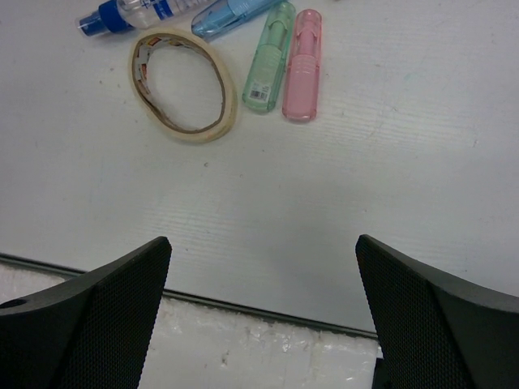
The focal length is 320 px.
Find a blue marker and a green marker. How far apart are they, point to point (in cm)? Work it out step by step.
Blue marker: pixel (236, 12), depth ≈ 25.1 cm
Green marker: pixel (271, 57), depth ≈ 24.7 cm
Offset in the image plane ≈ 4.6 cm
Depth offset = 25.1 − 24.7 = 0.4 cm
Total distance = √(offset in the image plane² + depth offset²) = √(4.6² + 0.4²) = 4.6 cm
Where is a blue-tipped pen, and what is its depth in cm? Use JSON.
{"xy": [220, 19], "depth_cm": 25.3}
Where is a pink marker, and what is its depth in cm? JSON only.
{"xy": [302, 65], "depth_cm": 24.3}
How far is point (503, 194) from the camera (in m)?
0.24
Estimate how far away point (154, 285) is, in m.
0.13
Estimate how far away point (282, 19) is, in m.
0.25
